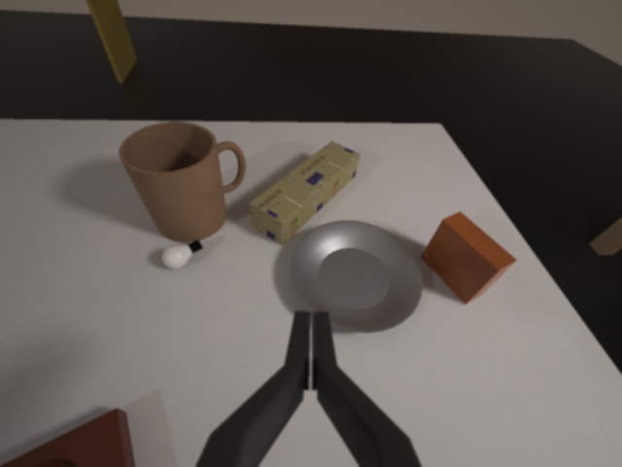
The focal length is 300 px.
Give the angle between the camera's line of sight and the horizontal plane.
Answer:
49 deg.
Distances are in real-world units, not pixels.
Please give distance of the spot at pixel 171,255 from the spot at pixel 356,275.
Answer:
8 inches.
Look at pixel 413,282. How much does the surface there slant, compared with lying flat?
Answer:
27 deg.
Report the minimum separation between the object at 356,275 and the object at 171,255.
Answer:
4 inches.
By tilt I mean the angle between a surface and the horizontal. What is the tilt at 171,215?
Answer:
88 deg.
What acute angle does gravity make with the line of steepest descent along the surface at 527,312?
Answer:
90 deg.
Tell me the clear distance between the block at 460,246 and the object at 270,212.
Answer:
6 inches.
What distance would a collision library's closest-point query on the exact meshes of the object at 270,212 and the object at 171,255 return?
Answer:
3 inches.
